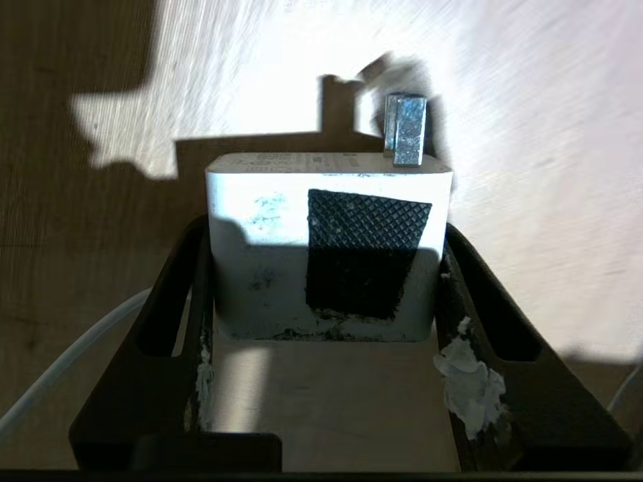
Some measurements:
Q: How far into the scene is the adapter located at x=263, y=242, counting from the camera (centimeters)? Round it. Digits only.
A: 11
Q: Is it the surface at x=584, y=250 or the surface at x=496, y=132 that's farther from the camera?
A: surface at x=584, y=250
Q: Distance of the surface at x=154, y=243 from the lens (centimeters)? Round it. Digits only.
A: 13
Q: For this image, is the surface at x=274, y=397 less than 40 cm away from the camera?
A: Yes
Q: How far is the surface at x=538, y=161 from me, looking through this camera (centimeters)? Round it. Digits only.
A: 16
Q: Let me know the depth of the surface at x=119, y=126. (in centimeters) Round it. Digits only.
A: 12
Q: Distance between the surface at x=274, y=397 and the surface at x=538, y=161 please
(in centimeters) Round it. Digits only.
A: 13
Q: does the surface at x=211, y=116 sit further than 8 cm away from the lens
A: Yes
